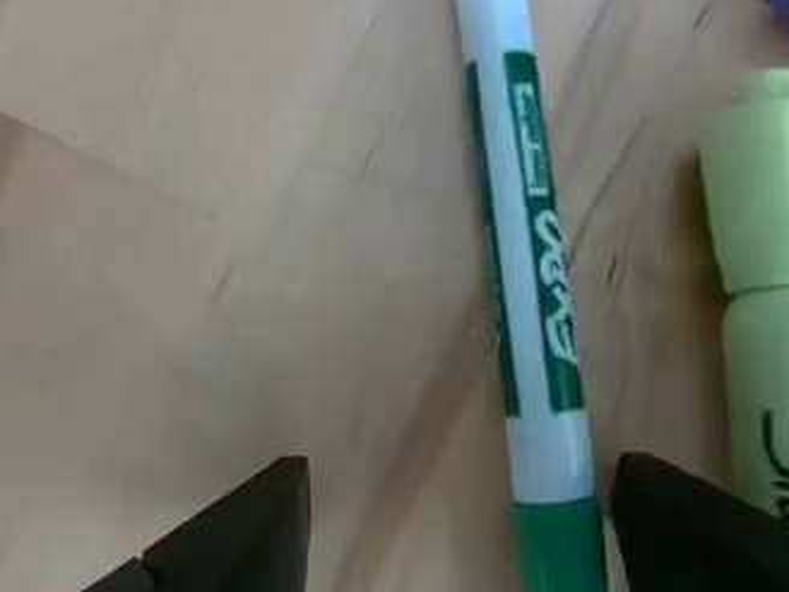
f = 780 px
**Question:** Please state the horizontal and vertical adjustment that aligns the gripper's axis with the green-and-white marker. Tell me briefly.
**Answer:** You'd go 0.3 inches to the right and 0.6 inches up.

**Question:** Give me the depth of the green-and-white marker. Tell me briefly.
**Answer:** I'd say 4.0 inches.

